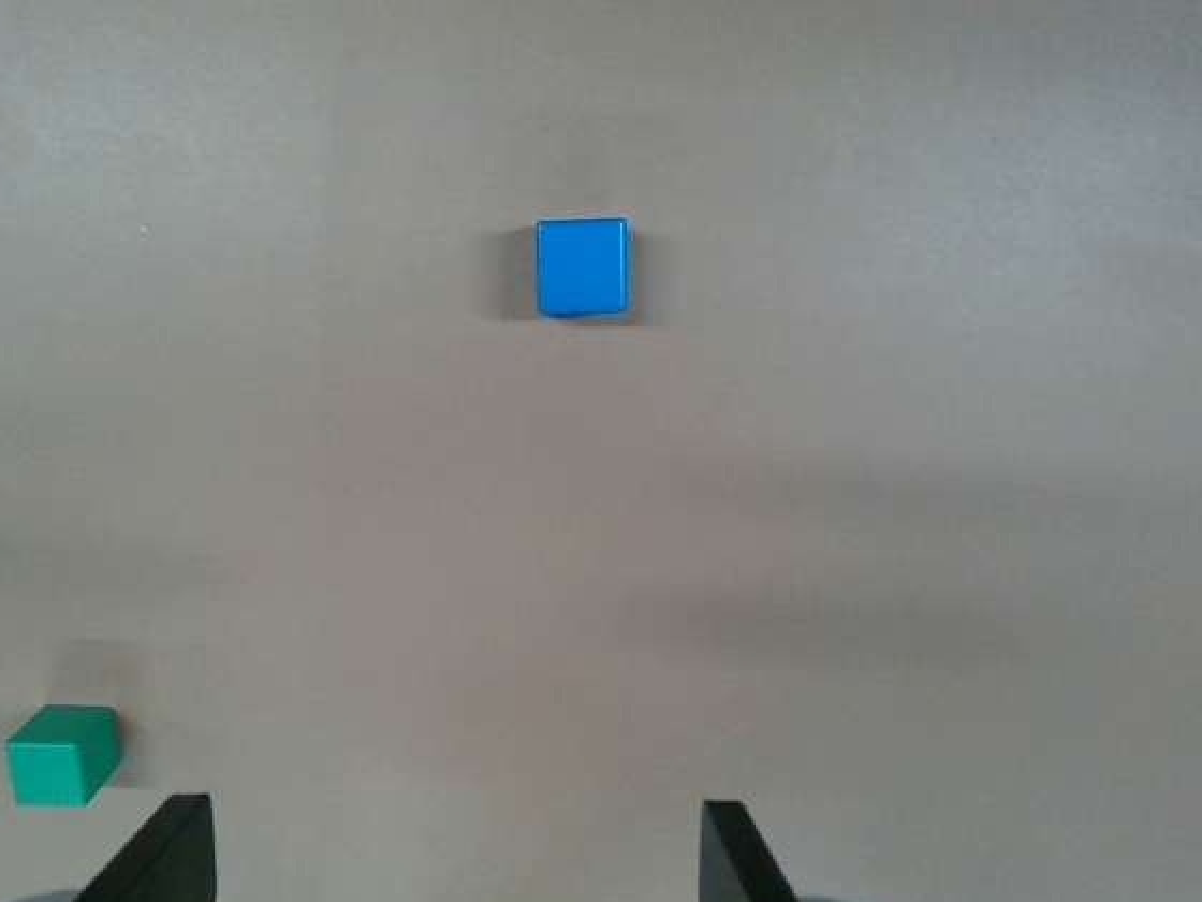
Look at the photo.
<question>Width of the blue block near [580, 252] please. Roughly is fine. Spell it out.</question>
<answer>Five centimetres.</answer>
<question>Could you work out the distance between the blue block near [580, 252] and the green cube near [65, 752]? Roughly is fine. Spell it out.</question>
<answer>Forty-six centimetres.</answer>
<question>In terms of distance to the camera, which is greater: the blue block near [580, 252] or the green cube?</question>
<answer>The green cube.</answer>
